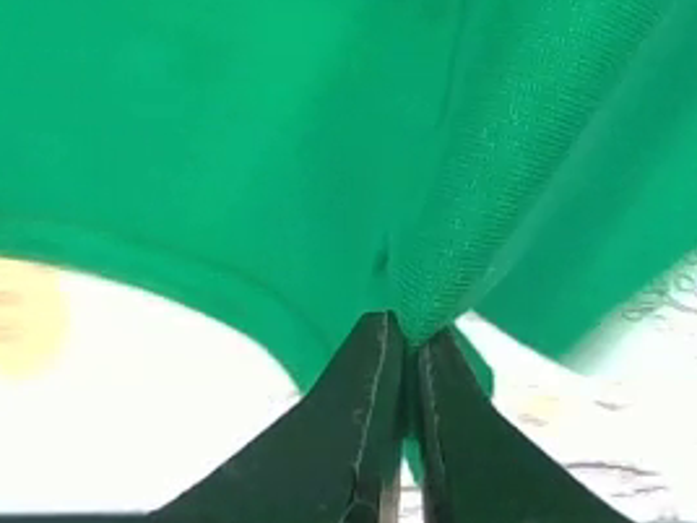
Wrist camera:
> What distance separates the point at column 235, row 284 from the point at column 211, row 107? (in centimetres) Answer in a sentence.
It's about 4.2 cm.
> The point at column 508, row 472 and the point at column 430, row 495: distance? (in centimetres) Answer in a sentence.
My estimate is 0.9 cm.
> closer to camera: the point at column 40, row 175 or the point at column 508, row 472? Answer in a sentence.
It looks like the point at column 508, row 472 is nearer.
